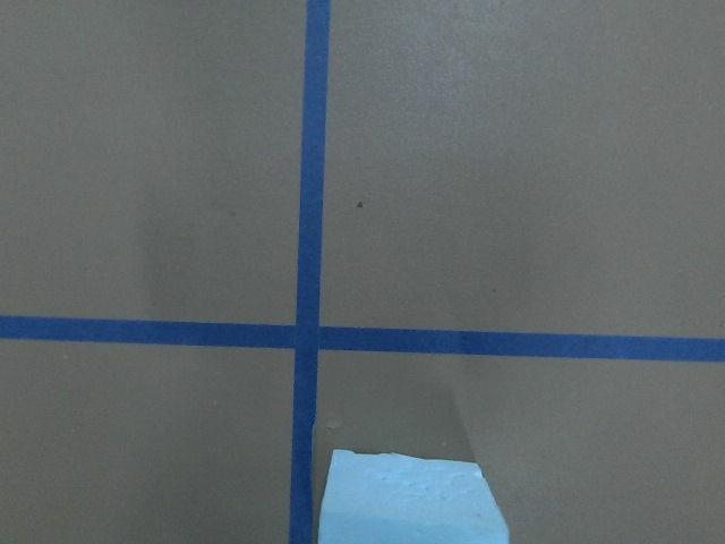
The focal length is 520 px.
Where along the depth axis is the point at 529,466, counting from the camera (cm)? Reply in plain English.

The point at 529,466 is at a depth of 22 centimeters.

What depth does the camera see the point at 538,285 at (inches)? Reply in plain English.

The point at 538,285 is at a depth of 9 inches.

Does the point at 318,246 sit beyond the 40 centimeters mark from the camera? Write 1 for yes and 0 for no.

0

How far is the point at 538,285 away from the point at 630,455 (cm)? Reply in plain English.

distance from the point at 538,285 to the point at 630,455 is roughly 8 centimeters

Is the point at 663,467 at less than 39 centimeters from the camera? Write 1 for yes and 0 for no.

1

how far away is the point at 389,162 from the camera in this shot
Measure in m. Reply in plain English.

The point at 389,162 sits 0.22 meters from the camera.

